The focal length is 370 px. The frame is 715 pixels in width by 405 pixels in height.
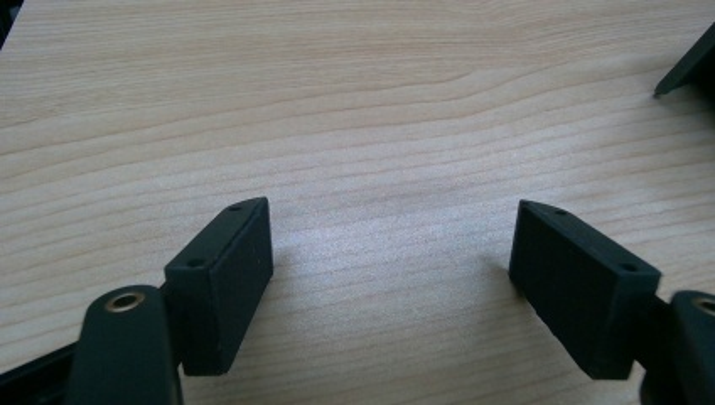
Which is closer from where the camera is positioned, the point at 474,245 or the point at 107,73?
the point at 474,245

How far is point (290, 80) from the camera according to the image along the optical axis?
5.67 inches

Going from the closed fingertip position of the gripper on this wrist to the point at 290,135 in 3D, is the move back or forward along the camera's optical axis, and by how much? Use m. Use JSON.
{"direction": "forward", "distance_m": 0.018}

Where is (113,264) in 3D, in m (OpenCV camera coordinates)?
(-0.071, 0.018, 0.107)

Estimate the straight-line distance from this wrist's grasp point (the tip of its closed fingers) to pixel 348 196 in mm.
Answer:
17

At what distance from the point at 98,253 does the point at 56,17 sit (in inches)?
4.92

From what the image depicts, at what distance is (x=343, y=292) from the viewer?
0.339 ft

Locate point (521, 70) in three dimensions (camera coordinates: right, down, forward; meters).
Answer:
(0.067, -0.054, 0.147)

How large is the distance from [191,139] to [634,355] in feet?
0.444

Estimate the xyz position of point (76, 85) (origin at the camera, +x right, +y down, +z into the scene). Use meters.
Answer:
(-0.110, -0.046, 0.142)

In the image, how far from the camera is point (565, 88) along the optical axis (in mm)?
143

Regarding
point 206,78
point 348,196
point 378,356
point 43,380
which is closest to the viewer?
point 43,380

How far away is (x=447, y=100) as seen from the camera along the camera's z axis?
13.9cm

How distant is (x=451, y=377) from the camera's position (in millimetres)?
93

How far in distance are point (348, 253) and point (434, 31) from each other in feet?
0.358

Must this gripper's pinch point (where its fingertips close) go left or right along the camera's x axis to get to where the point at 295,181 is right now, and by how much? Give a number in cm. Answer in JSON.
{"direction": "left", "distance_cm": 3.1}

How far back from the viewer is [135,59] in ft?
0.490

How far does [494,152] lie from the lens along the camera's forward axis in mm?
127

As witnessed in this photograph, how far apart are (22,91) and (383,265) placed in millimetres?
153

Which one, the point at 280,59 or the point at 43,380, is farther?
the point at 280,59

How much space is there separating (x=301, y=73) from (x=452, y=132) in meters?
0.064

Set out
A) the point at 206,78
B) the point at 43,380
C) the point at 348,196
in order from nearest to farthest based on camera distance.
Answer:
the point at 43,380, the point at 348,196, the point at 206,78

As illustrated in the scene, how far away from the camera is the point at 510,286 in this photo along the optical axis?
0.105m

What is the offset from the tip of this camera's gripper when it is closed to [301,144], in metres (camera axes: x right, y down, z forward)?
(-0.030, -0.027, 0.016)

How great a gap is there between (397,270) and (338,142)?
5.0 centimetres

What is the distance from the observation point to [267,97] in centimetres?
14.0

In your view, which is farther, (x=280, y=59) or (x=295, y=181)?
(x=280, y=59)
